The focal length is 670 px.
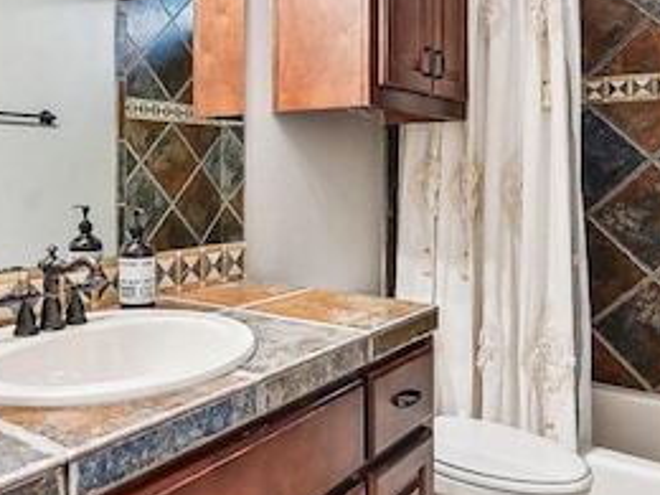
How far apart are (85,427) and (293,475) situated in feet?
1.19

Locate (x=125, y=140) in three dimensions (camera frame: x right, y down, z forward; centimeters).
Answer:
(-42, -22, 131)

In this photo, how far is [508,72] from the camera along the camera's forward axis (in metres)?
2.12

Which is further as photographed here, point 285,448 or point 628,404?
point 628,404

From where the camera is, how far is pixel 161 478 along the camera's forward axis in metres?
0.76

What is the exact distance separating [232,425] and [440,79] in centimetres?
122

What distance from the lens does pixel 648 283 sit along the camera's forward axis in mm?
2587

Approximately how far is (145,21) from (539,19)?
127 centimetres

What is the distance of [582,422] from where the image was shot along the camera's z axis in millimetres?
2214

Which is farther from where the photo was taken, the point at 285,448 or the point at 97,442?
the point at 285,448

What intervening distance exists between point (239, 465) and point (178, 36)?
0.95m

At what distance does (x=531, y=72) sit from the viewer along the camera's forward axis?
2.06 metres

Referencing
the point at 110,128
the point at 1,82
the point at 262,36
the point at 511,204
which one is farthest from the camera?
the point at 511,204

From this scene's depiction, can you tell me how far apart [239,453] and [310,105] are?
36.7 inches

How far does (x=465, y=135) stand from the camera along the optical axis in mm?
2177

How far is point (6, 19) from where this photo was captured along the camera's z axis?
3.48ft

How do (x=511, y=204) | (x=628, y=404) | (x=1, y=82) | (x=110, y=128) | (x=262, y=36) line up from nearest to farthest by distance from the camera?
(x=1, y=82) → (x=110, y=128) → (x=262, y=36) → (x=511, y=204) → (x=628, y=404)

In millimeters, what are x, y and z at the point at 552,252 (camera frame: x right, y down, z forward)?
(640, 2, 2088)

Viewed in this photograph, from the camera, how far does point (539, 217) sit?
2.10 m

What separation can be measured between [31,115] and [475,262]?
150 centimetres

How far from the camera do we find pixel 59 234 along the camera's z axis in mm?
1195

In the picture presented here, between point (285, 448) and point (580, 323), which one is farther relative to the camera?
point (580, 323)

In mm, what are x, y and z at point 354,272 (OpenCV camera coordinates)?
(60, 69, 2090)
